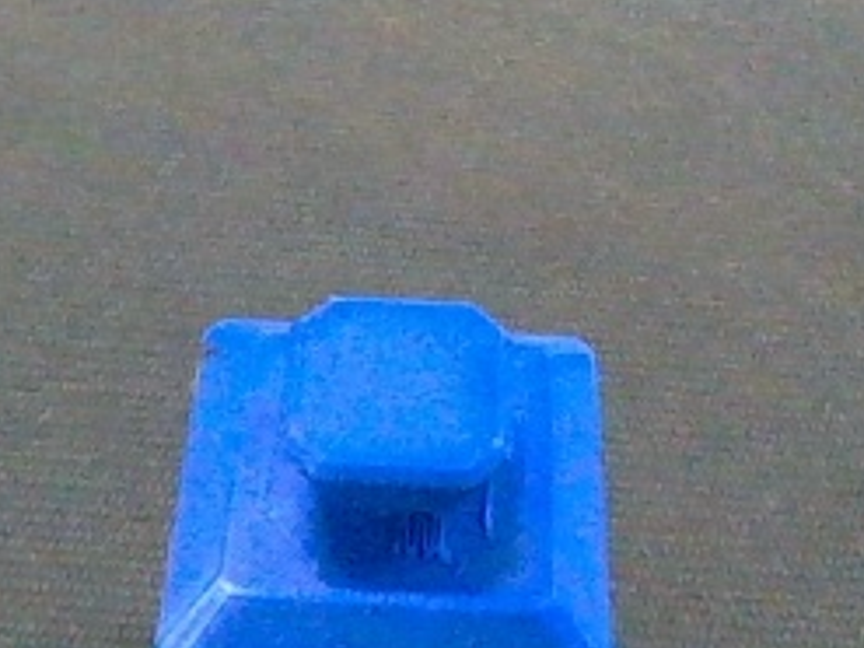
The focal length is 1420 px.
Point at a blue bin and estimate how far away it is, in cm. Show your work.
Position in the image: (386, 635)
Edge pixels: (164, 592), (611, 609)
Size in pixels = sqrt((611 - 164)^2 + (609 - 592)^2) = 447 px
Actual size ≈ 4.5 cm
Depth = focal length * actual size / size in pixels = 1420 * 4.5 / 447 = 14.3 cm
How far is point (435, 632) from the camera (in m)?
0.14
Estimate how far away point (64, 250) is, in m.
0.27
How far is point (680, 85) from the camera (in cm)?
31.0
